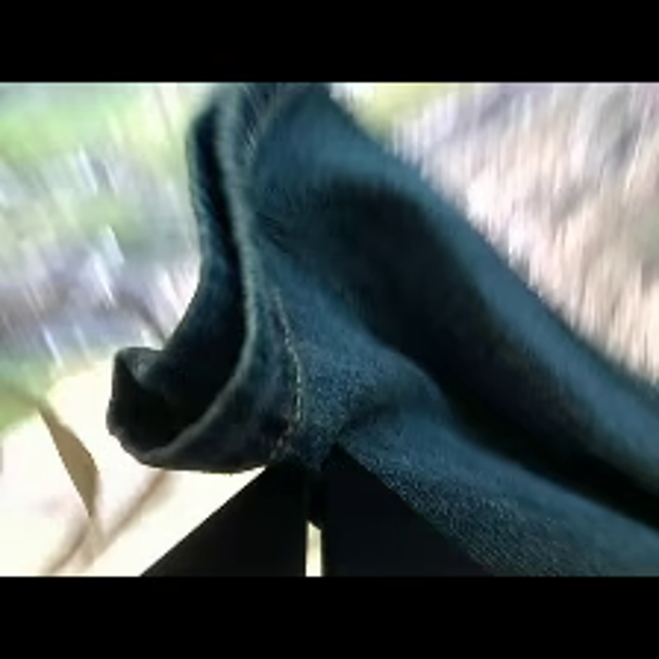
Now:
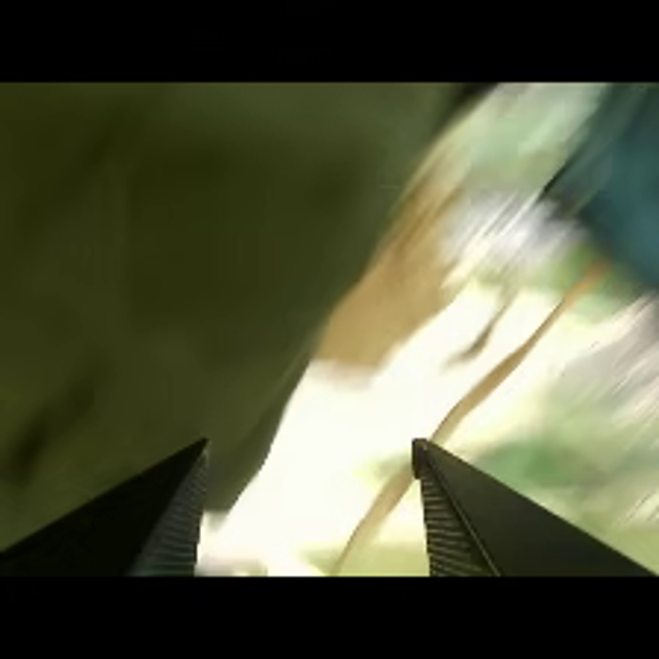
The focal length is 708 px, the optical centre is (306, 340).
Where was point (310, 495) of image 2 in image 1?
out of view
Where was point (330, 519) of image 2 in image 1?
out of view
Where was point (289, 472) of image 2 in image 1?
out of view
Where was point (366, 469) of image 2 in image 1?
out of view
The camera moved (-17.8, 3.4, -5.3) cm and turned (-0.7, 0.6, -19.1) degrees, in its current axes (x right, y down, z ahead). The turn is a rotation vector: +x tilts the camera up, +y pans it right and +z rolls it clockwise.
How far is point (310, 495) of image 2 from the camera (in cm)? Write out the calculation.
Same point in image 1: out of view, so can't triangulate
Depth by eye ≈ 34.0 cm
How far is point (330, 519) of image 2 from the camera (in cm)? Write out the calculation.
Same point in image 1: out of view, so can't triangulate
Depth by eye ≈ 34.2 cm
